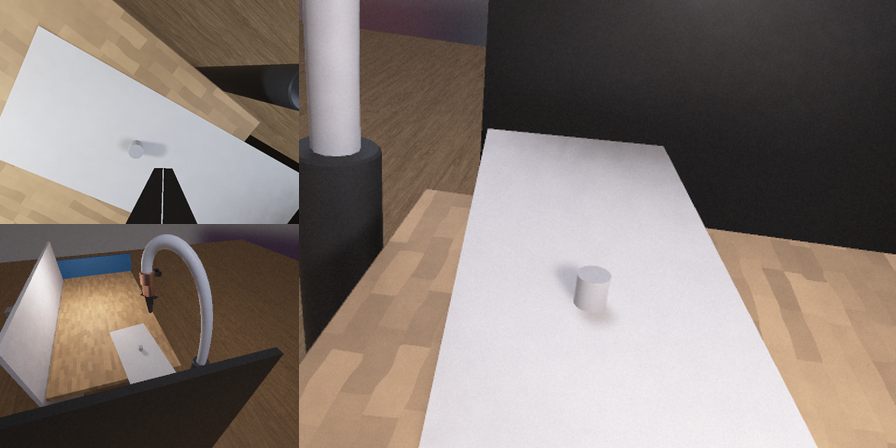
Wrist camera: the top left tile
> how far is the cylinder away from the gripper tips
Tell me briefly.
Distance is 0.219 m.
